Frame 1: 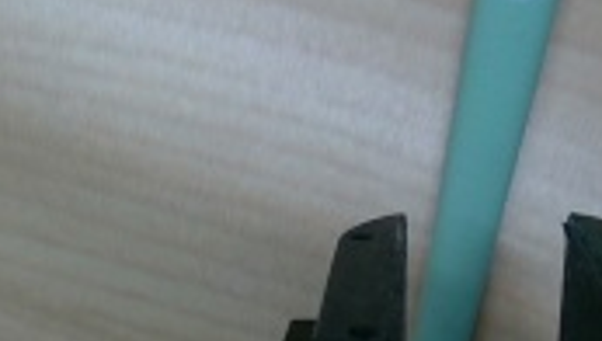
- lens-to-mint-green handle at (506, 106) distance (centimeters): 13
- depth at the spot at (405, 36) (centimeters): 14
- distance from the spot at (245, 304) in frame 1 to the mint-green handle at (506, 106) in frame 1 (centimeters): 6
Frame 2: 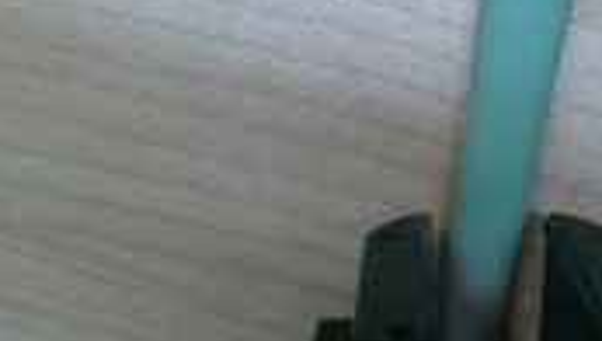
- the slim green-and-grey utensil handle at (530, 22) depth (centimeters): 10
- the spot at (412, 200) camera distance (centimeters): 11
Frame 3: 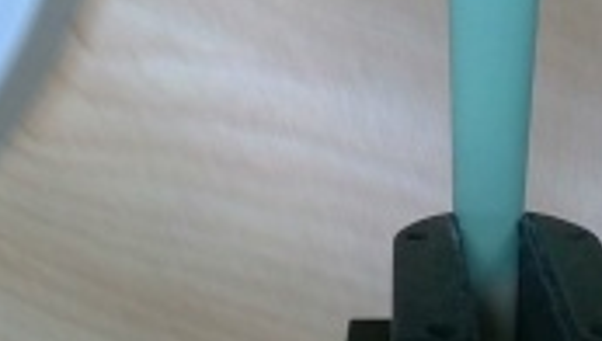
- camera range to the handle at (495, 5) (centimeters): 8
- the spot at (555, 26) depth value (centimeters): 16
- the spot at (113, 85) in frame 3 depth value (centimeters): 19
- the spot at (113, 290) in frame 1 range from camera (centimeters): 14
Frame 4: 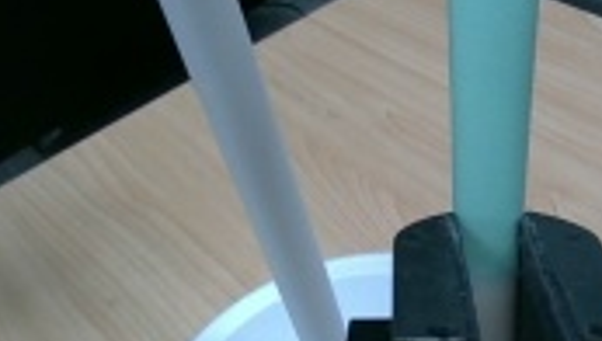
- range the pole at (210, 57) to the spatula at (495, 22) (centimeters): 13
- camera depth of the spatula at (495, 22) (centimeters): 8
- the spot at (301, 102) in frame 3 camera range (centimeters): 17
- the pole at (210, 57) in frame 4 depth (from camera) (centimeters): 20
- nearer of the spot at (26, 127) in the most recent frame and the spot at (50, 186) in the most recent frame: spot at (50, 186) in the most recent frame
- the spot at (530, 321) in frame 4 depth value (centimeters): 9
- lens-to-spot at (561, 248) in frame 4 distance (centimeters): 9
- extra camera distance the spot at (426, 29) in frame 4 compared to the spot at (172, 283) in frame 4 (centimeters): 15
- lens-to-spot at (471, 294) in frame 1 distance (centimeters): 13
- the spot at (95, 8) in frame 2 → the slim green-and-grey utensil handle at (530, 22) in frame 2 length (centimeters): 6
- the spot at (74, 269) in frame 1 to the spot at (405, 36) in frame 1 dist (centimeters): 7
